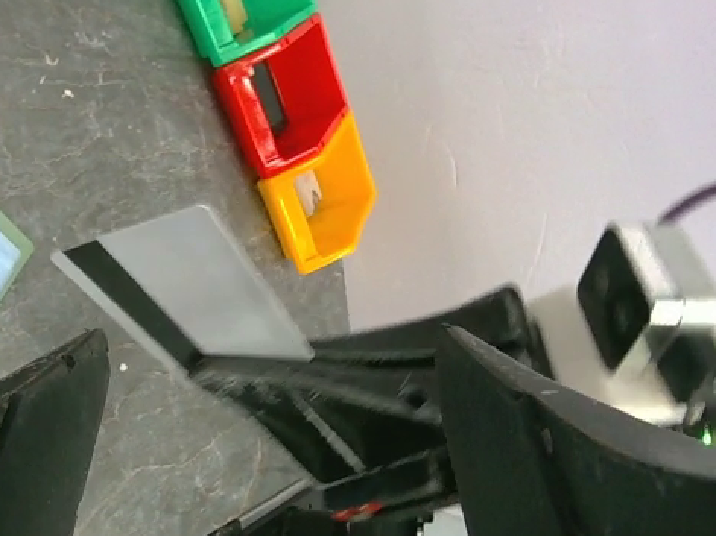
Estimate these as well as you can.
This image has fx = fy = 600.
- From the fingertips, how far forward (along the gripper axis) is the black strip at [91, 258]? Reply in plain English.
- 41 mm in the pointing direction.
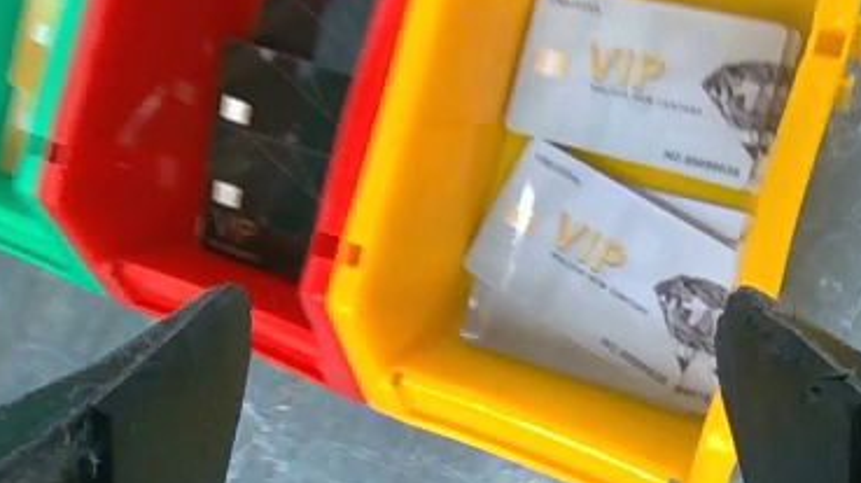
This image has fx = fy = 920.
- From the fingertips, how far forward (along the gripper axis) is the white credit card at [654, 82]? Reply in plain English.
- 141 mm in the pointing direction.
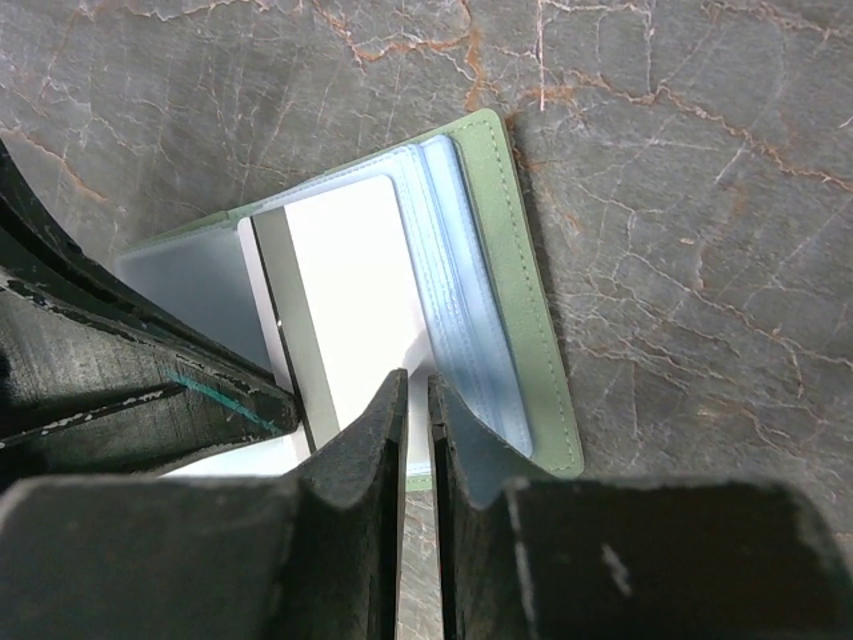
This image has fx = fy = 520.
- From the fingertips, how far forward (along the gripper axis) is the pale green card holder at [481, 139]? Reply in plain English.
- 49 mm in the pointing direction.
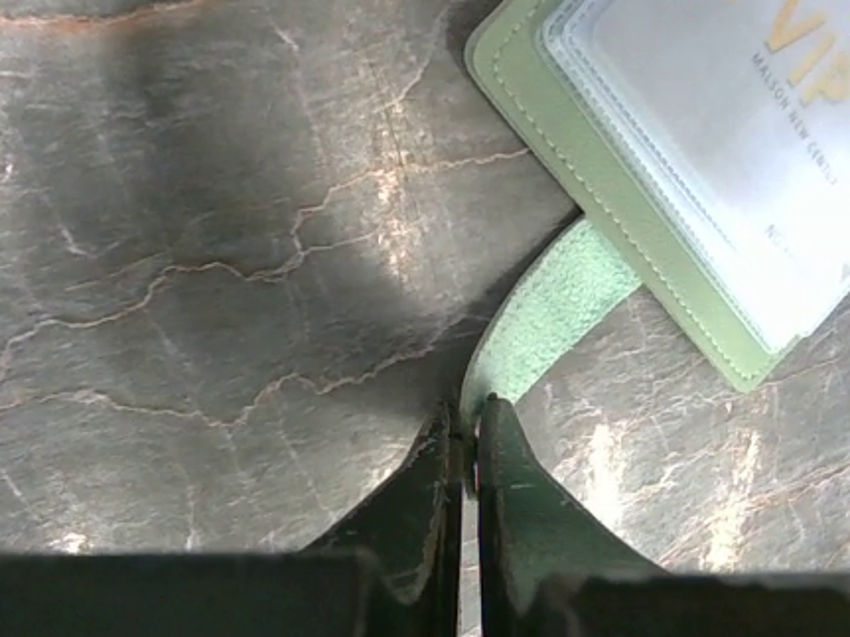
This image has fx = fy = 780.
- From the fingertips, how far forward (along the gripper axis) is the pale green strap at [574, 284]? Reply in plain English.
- 21 mm in the pointing direction.
